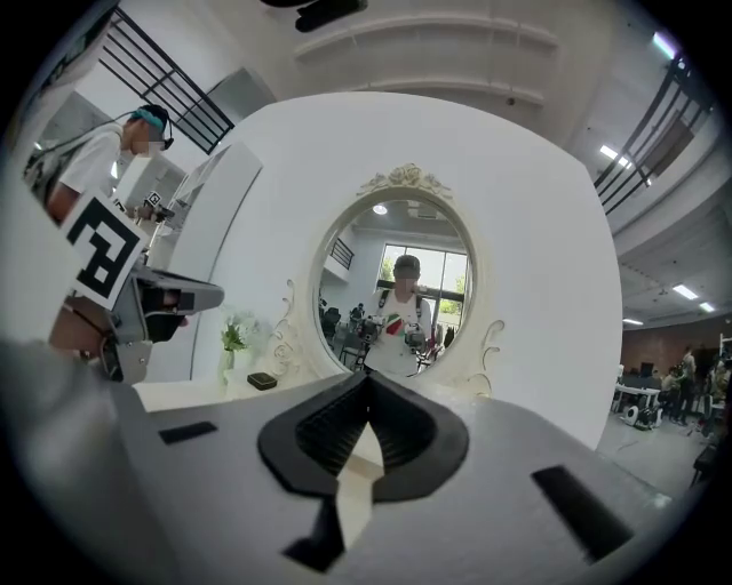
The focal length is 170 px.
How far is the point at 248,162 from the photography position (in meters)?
0.802

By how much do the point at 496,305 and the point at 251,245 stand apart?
92.1 centimetres

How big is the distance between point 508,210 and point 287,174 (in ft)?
3.138

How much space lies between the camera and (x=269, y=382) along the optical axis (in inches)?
15.78

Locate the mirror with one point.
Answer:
[398, 301]

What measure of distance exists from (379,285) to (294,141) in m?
1.107

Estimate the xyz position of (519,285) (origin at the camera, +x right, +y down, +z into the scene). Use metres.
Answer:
(0.399, -0.006, 0.368)

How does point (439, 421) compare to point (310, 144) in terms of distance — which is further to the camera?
point (310, 144)

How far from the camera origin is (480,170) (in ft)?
1.495

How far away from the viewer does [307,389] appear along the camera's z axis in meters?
0.082

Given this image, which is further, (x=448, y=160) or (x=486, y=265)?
(x=448, y=160)

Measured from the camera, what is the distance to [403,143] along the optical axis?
557 mm

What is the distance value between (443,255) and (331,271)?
0.339 meters

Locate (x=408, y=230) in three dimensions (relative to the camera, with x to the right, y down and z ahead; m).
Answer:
(0.123, -0.174, 0.501)

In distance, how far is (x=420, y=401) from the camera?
0.068m

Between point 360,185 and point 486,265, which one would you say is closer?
point 486,265

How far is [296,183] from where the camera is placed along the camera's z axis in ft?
2.218

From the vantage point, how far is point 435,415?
2.24 inches
